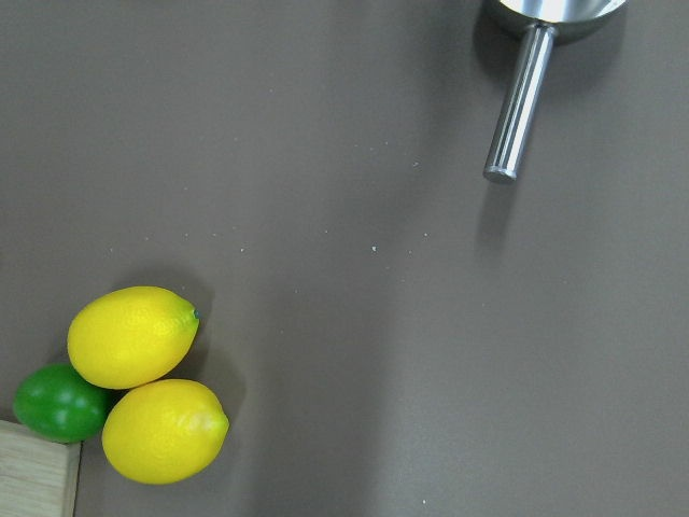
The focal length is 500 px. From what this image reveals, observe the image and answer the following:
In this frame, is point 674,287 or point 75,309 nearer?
point 674,287

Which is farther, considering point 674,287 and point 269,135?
point 269,135

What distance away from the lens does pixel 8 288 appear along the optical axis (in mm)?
400

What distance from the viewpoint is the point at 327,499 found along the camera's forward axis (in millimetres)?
351

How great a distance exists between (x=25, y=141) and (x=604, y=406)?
1.556ft

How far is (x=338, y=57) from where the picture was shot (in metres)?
0.360

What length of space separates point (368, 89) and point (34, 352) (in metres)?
0.330

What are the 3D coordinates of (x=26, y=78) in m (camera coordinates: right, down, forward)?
(-0.260, -0.146, 0.404)

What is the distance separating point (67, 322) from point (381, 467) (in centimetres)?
26.5

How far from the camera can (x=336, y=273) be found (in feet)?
1.164

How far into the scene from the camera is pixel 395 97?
35.1 cm

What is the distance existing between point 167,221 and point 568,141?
0.292 metres

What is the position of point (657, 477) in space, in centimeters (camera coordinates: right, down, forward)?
(19.8, 14.0, 31.5)

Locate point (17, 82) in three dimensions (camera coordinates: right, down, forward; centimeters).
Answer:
(-26.8, -14.3, 40.5)

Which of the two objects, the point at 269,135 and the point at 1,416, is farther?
the point at 1,416

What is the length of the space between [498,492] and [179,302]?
0.251m

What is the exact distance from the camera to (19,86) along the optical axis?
1.327 feet

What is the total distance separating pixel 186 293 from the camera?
0.374 m

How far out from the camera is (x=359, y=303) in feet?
1.153

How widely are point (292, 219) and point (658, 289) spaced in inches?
9.75

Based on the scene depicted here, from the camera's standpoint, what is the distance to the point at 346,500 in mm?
348
